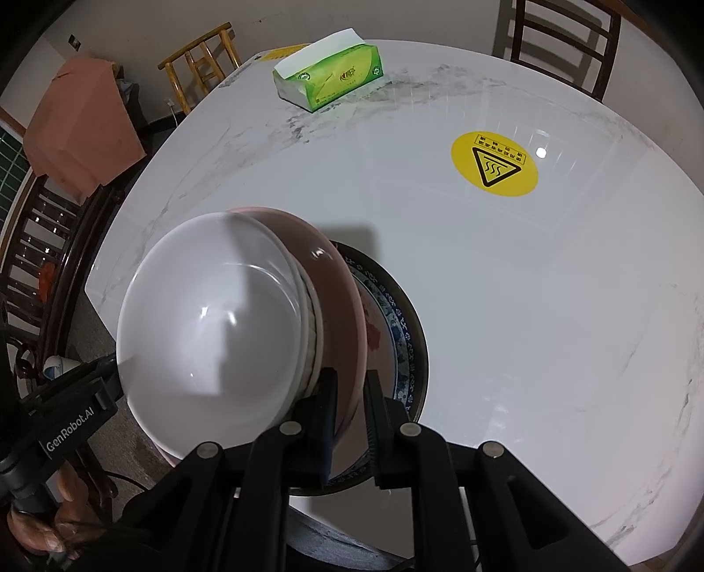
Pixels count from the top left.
[request] Which is closest to the camera between the white bowl at pixel 206,326 and the pink plate at pixel 338,282? Answer in a sentence.
[reply] Between the white bowl at pixel 206,326 and the pink plate at pixel 338,282, the lens is nearest to the pink plate.
[request] Which is closest to the camera between the yellow warning sticker at pixel 495,162 and point 295,274? Answer in a sentence.
[reply] Between the yellow warning sticker at pixel 495,162 and point 295,274, the lens is nearest to point 295,274.
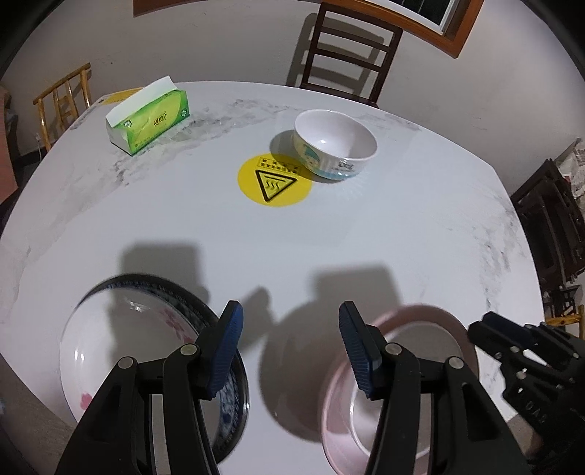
[request] Which is closest to the camera between the dark-rimmed plate at pixel 240,395 and the green tissue box at pixel 150,119? Answer in a sentence.
[reply] Between the dark-rimmed plate at pixel 240,395 and the green tissue box at pixel 150,119, the lens is nearest to the dark-rimmed plate.
[request] Which is closest to the camera between point 287,401 and the yellow warning sticker at pixel 276,179? Answer in a sentence.
[reply] Between point 287,401 and the yellow warning sticker at pixel 276,179, the lens is nearest to point 287,401.
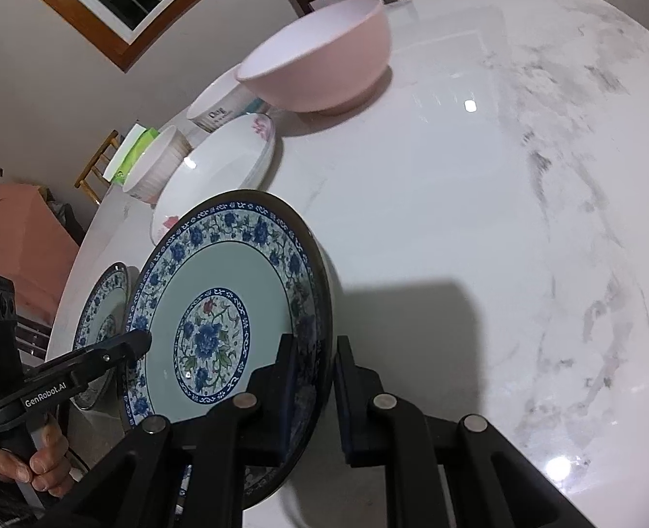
[request] Which is closest to the camera between point 382,307 and point 441,389? Answer in a sentence.
[reply] Between point 382,307 and point 441,389, the lens is nearest to point 441,389.
[request] Which is closest to the camera between point 433,79 and point 350,284? Answer in a sentence.
[reply] Between point 433,79 and point 350,284, the lens is nearest to point 350,284.
